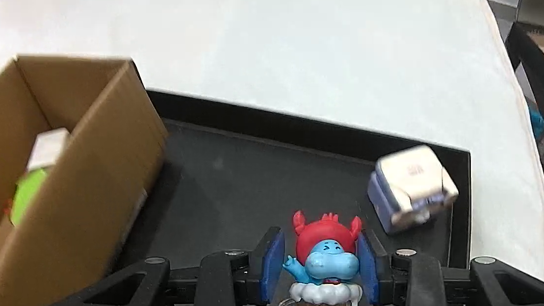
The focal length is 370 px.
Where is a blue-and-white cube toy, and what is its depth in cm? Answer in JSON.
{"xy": [412, 185], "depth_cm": 22.6}
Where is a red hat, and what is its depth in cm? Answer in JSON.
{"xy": [325, 232], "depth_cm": 13.8}
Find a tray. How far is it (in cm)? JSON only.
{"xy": [238, 178], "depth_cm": 27.9}
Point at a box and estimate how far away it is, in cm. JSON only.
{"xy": [81, 163], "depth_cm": 18.1}
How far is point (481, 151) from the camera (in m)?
0.30
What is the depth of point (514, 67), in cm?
45.5
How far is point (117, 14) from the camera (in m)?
0.48
